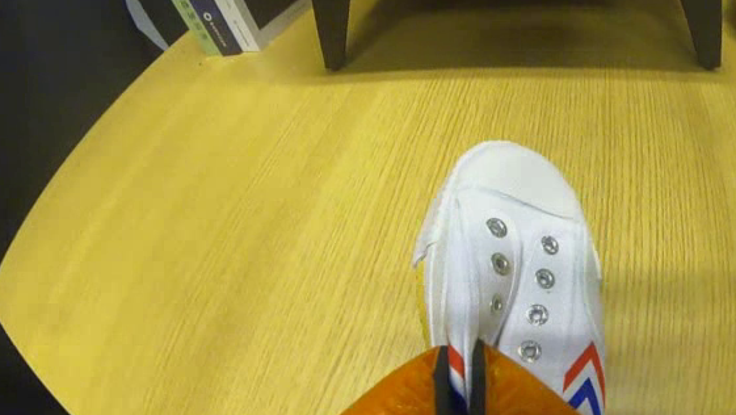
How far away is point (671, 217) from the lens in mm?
184

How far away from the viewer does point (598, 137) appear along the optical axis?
0.23 meters

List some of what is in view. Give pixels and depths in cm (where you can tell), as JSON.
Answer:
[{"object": "yellow wooden table", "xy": [247, 218], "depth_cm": 28.6}, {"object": "white canvas shoe", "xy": [509, 273]}]

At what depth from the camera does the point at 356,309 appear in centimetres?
22.1

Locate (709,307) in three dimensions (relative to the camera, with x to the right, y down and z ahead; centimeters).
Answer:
(15.7, 5.9, 15.2)

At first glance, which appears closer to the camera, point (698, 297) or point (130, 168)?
point (698, 297)

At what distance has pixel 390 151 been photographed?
0.27 metres

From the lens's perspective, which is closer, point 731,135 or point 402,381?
point 402,381

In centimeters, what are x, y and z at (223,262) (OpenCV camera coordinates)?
(-9.6, 4.1, 27.2)

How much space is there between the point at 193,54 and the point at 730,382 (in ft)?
2.04

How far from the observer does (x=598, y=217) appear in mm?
201

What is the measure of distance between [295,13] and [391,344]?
0.41m

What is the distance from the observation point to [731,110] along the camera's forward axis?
0.20 m

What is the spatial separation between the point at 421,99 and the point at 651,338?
0.747ft

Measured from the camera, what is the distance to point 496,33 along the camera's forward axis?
31.2 centimetres

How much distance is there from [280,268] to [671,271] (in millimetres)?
215

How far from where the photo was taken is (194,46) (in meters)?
0.51

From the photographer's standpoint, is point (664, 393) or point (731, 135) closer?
point (664, 393)
